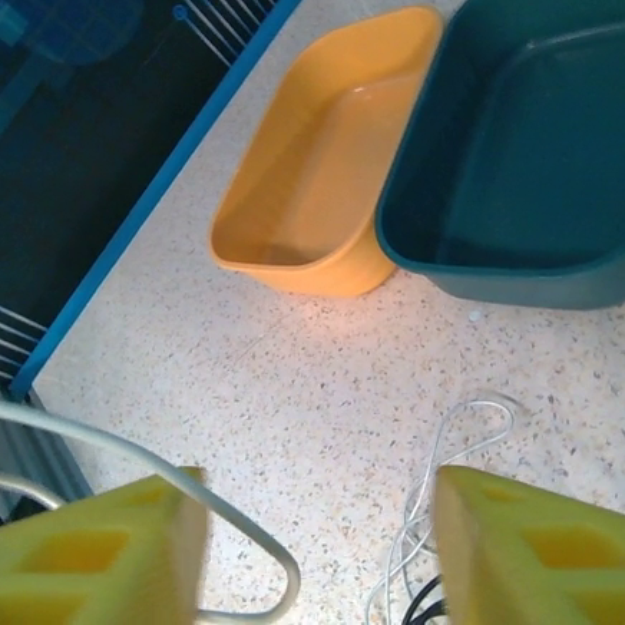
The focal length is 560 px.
Could the fingertips reach the teal bin at column 531, row 194 by traveling at most 14 cm in a straight line?
A) Yes
B) No
B
With fingertips that can travel 100 cm in a straight line, would the gripper fail to reach the yellow bin at column 291, row 227?
A) Yes
B) No
B
